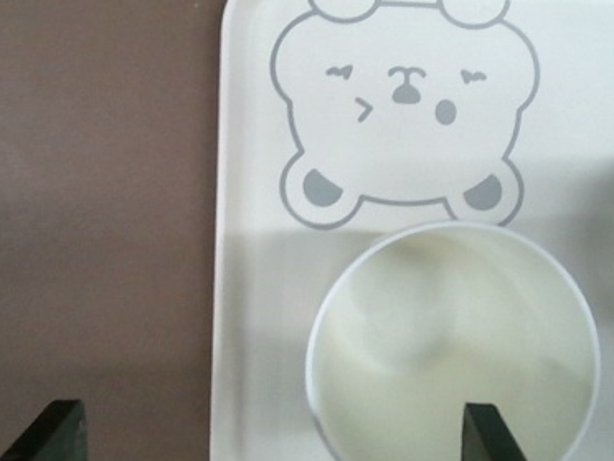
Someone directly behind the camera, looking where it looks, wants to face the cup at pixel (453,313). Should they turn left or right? right
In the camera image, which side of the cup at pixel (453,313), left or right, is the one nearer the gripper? left
